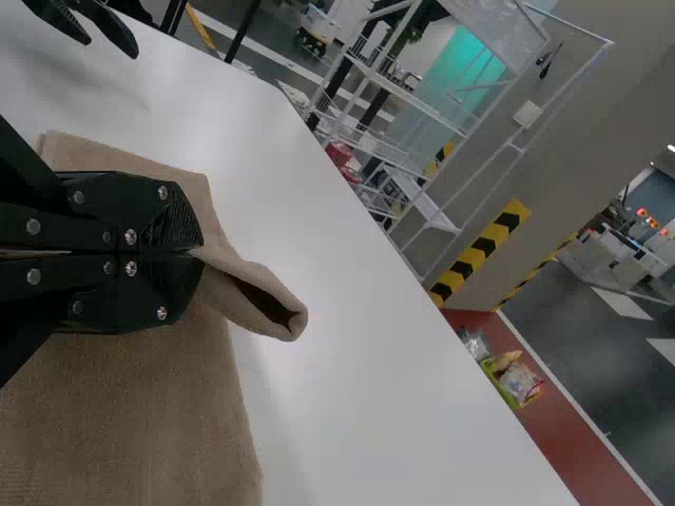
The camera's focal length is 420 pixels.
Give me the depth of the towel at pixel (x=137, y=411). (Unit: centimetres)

26.9

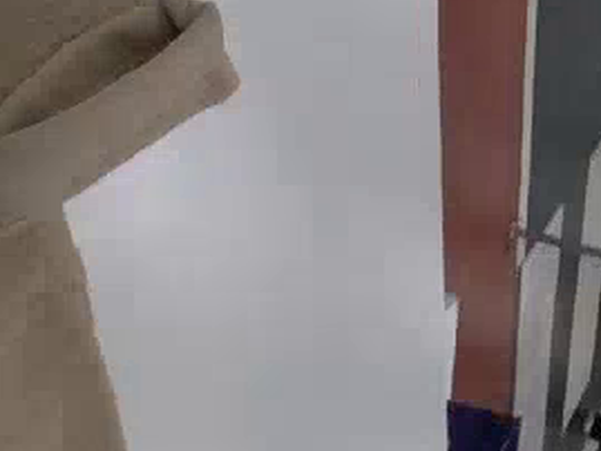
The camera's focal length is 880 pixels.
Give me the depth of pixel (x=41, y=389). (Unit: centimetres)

39.1

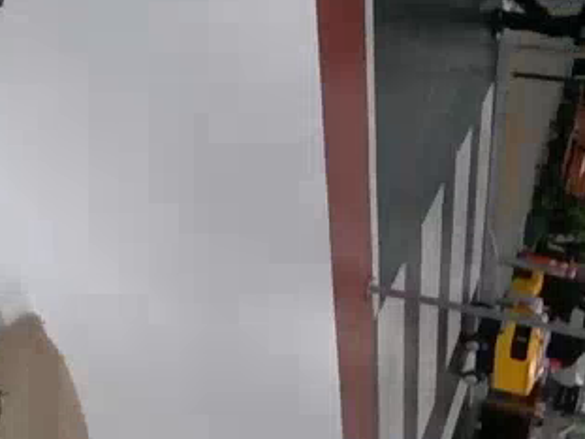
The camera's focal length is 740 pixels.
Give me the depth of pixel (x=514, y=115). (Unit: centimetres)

758.6

